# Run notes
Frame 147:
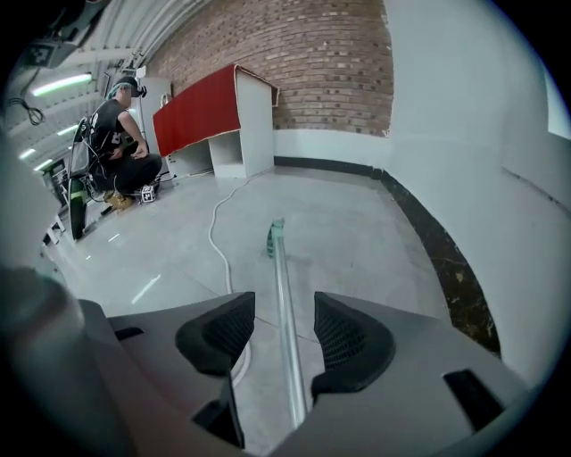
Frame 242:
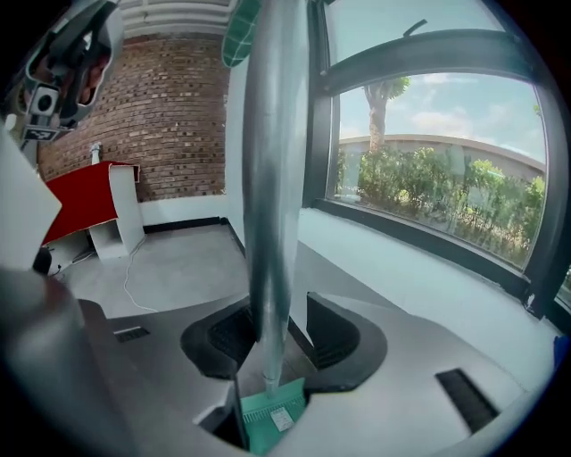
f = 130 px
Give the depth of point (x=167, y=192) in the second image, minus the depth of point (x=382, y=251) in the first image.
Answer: 0.841 m.
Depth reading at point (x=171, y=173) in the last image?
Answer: 1.141 m.
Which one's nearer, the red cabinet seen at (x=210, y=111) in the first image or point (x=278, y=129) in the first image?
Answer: The red cabinet seen at (x=210, y=111) in the first image.
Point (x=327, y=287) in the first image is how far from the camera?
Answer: 0.264 m.
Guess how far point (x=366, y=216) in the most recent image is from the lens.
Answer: 0.447 m.
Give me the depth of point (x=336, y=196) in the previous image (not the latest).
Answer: 0.643 m.
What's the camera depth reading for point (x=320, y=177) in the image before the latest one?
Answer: 0.934 m.
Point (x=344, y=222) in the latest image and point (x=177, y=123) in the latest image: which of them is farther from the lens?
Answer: Point (x=177, y=123) in the latest image.
